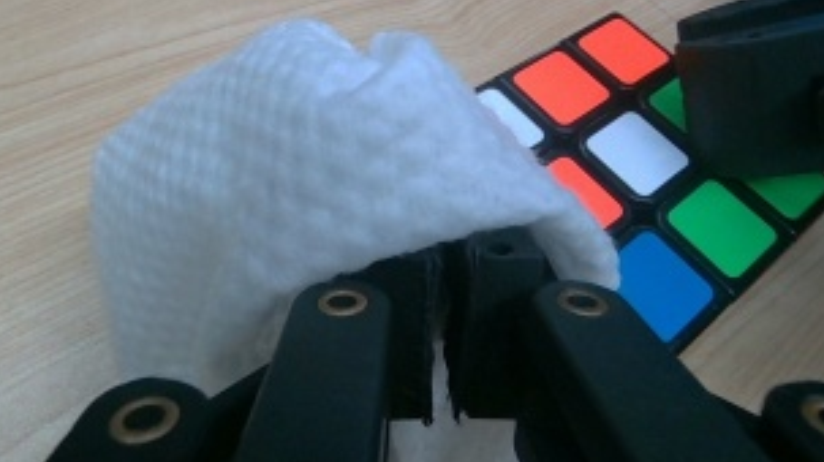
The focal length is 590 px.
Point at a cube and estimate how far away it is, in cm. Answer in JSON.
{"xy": [637, 156], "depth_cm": 10.6}
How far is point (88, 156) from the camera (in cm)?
16.2
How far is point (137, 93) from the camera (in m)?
0.17
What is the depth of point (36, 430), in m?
0.12
